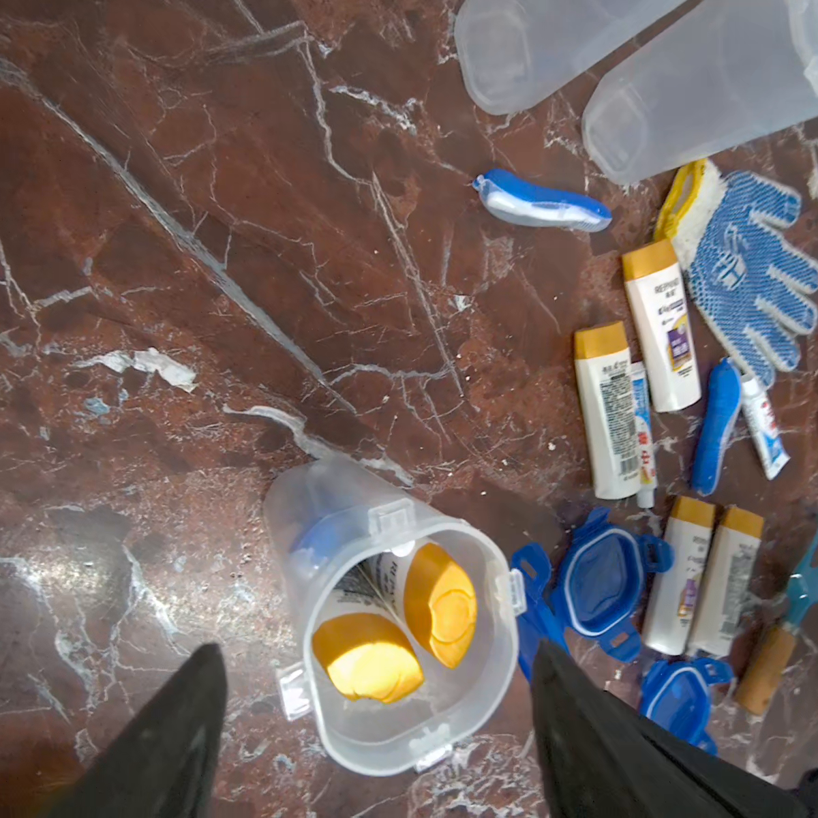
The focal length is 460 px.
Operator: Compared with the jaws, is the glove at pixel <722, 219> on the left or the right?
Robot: Easy: right.
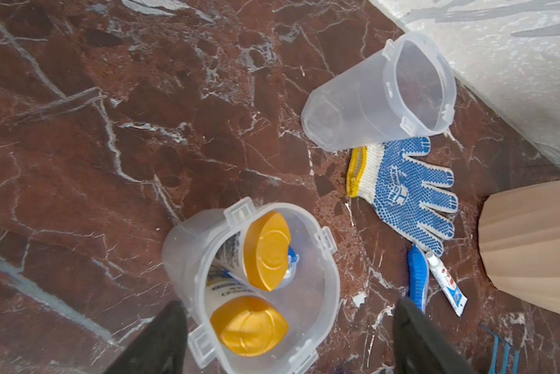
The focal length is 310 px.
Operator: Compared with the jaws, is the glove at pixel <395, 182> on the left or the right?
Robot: Easy: right.
